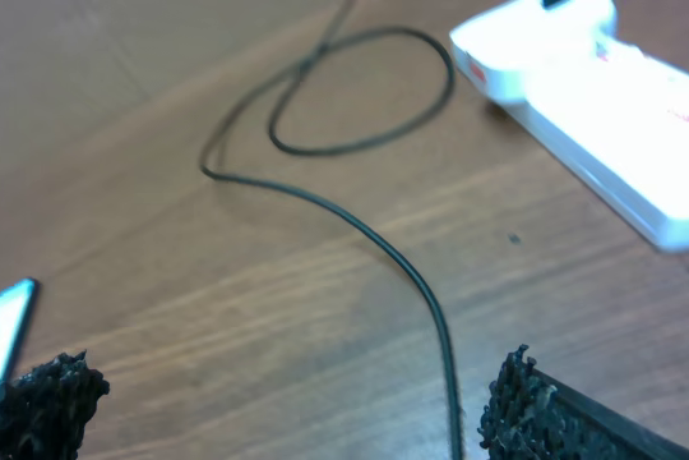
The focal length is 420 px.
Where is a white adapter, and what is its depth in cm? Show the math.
Position in the image: (613, 109)
Edges: (560, 160), (651, 57)
Apparent size = sqrt((651 - 560)**2 + (160 - 57)**2) = 137 px
Actual size ~ 7.0 cm
Distance from the camera = focal length * actual size / apparent size = 420 * 7.0 / 137 = 21.5 cm
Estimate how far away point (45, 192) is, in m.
0.515
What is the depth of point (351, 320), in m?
0.218
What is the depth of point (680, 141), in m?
0.174
